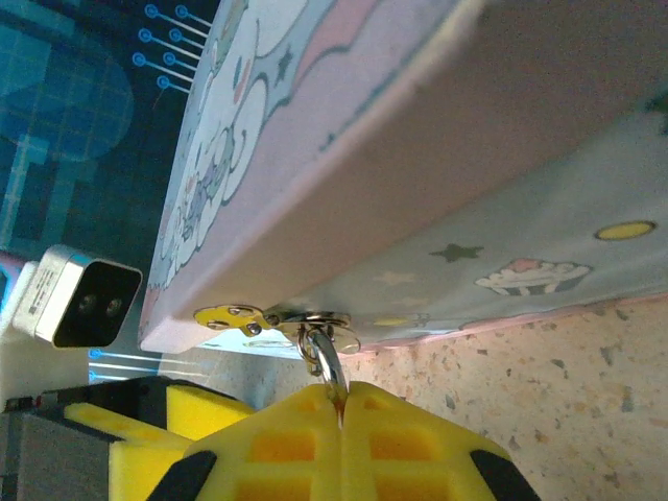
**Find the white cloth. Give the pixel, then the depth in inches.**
No white cloth in view, so I can't say.

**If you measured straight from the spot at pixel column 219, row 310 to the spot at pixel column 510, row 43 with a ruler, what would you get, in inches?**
Somewhere around 2.9 inches.

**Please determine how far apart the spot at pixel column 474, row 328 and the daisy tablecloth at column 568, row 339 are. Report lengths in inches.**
The camera can't see the daisy tablecloth from here.

